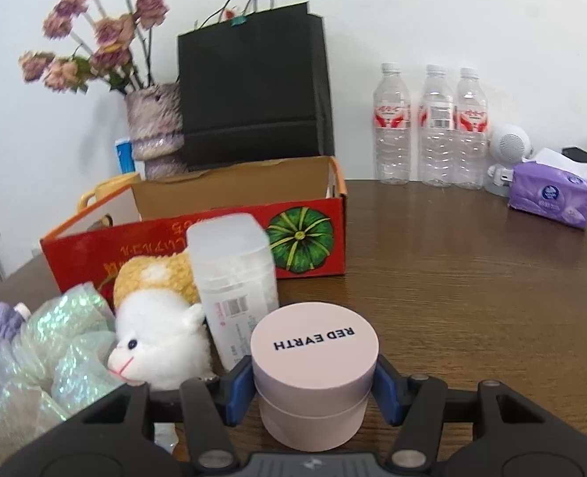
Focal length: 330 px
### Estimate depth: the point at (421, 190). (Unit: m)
0.537 meters

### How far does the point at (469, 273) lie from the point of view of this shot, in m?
0.271 meters

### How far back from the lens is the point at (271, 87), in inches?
19.1 inches

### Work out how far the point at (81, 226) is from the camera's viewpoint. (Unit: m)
0.364 meters

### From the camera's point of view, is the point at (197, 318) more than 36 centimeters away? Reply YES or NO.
NO

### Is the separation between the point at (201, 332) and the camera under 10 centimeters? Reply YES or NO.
NO

